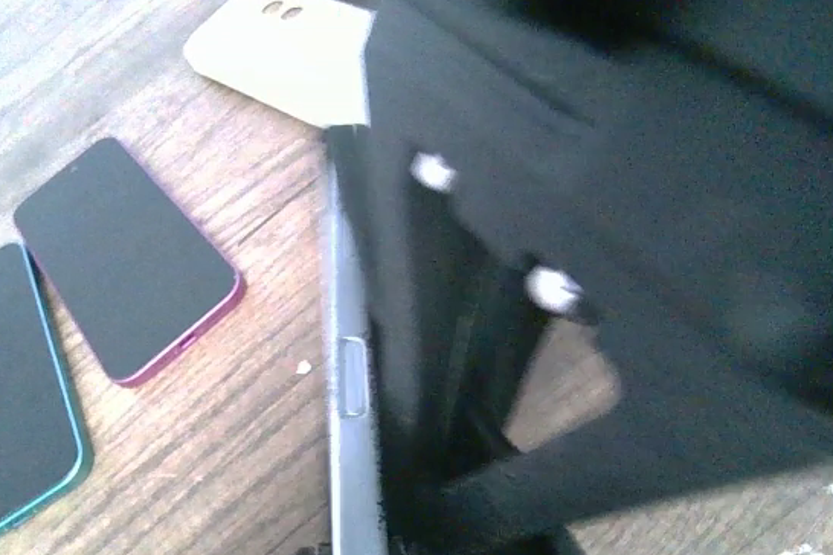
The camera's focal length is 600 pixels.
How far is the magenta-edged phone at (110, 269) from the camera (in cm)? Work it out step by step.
Physical size: about 6.8 cm
Endpoints: (67, 307), (180, 210)
Size in the image = sqrt((180 - 67)^2 + (307 - 210)^2) = 149 px
Depth = focal length * physical size / size in the image = 600 * 6.8 / 149 = 27.4 cm
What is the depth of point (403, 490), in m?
0.099
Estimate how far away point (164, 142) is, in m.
0.322
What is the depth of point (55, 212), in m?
0.306
